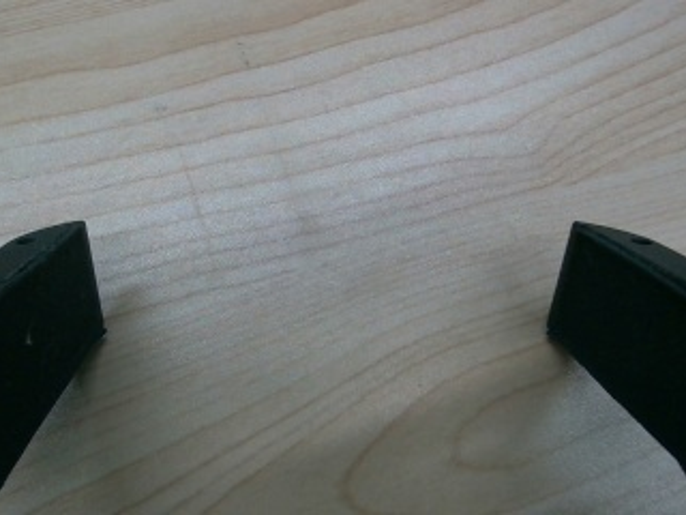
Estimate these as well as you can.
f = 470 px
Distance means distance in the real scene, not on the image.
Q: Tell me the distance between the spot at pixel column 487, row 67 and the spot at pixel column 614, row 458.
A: That's roughly 12.2 cm.
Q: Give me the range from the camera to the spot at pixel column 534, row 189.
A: 15.0 cm from the camera.
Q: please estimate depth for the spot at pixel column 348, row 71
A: Roughly 15.4 cm from the viewpoint.
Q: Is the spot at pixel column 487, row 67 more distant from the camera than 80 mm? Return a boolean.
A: True
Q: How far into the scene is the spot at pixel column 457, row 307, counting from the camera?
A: Maybe 13.5 cm.
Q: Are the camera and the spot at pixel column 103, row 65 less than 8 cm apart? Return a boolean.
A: False
